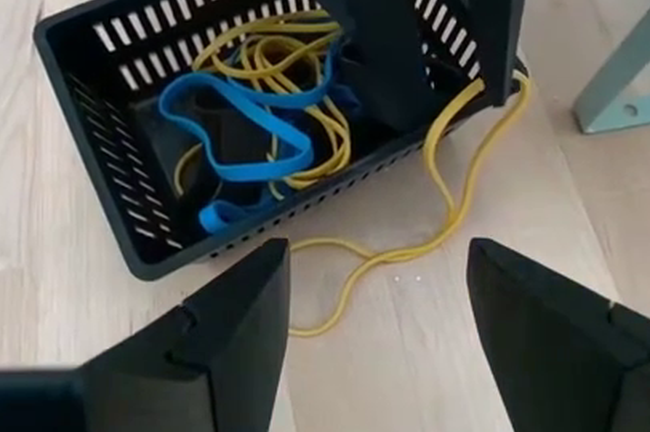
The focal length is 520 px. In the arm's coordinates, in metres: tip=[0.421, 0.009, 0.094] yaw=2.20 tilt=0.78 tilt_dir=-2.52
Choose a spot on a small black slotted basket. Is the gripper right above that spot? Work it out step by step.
Small black slotted basket: pixel (116, 128)
Where the gripper would land: (362, 331)
Error right in the image ≈ -0.102 m
Error up in the image ≈ 0.076 m
Image right, in the arm's axes = (cos(yaw), sin(yaw)) = (cos(2.20), sin(2.20)) = (-0.589, 0.808)
Image up, in the arm's axes = (-sin(yaw), cos(yaw)) = (-0.808, -0.589)
Move = error right · image right + error up · image up = -0.102 · (-0.589, 0.808) + 0.076 · (-0.808, -0.589) = (-0.001, -0.127) m
Goal = tip + move = (0.421, 0.009) + (-0.001, -0.127) = (0.420, -0.118) m
Length of the move = √((-0.001)² + (-0.127)²) = 0.127 m
Lined up (within 0.02 m)? 0.127 ≥ 0.02, so no
